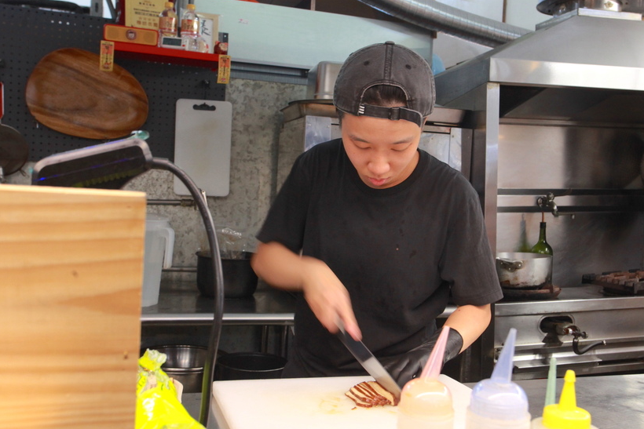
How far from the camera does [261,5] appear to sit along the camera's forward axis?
3238 millimetres

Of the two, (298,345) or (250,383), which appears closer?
(250,383)

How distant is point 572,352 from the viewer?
2.63 m

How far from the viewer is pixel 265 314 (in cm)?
246

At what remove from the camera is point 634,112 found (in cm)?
339

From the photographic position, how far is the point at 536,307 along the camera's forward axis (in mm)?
2573

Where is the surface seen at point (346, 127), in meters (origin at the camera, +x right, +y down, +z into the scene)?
(0.06, -0.21, 1.48)

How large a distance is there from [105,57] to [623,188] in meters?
2.89

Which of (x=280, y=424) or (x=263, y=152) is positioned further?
(x=263, y=152)

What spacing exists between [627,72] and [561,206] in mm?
902

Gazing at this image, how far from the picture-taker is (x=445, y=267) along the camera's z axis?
1624 millimetres

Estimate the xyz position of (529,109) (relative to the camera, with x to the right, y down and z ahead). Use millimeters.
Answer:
(1118, -566, 3206)

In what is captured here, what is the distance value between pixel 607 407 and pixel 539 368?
4.26 ft

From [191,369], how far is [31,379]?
1.74 meters

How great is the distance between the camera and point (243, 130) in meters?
3.18

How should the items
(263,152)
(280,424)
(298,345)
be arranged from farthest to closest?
(263,152) → (298,345) → (280,424)

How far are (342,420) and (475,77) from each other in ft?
6.35

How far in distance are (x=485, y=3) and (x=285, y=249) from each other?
2913mm

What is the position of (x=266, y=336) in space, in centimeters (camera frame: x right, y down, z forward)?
(-26, 59, 287)

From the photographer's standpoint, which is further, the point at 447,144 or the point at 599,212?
the point at 599,212

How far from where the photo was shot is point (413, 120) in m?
1.41

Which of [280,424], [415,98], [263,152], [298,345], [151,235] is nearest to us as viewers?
[280,424]

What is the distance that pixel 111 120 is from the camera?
2918 mm
